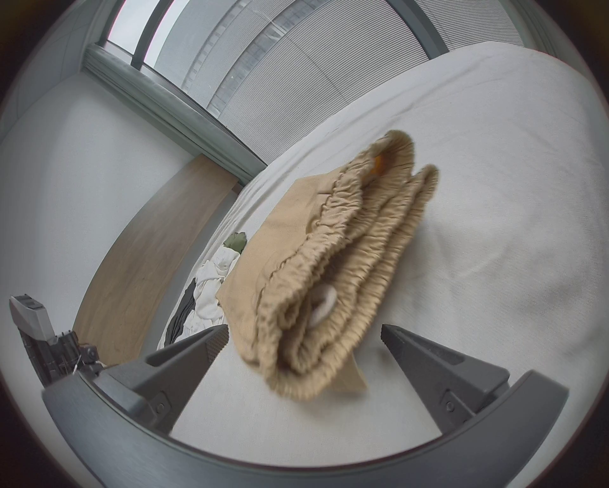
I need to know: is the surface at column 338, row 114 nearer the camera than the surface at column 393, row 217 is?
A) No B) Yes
A) No
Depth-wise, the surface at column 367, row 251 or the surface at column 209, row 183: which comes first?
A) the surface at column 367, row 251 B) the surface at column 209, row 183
A) the surface at column 367, row 251
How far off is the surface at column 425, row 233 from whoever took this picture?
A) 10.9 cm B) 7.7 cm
A) 10.9 cm
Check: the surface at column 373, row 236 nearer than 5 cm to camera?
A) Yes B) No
B) No
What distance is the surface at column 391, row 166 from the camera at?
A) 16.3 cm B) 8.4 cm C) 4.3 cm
B) 8.4 cm
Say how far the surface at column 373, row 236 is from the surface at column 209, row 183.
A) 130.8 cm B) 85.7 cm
A) 130.8 cm
